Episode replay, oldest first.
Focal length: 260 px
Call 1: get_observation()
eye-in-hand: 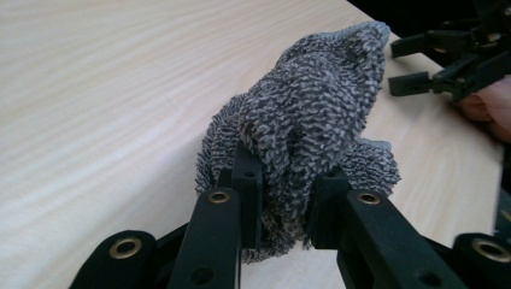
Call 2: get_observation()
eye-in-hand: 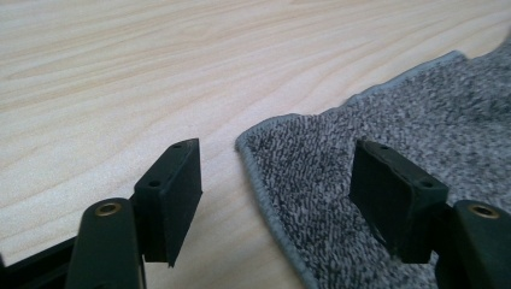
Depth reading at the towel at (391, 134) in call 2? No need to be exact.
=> 134 millimetres.
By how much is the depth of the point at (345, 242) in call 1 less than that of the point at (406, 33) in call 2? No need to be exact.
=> 114 millimetres.
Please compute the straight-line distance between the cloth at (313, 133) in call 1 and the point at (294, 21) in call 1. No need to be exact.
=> 317 millimetres.
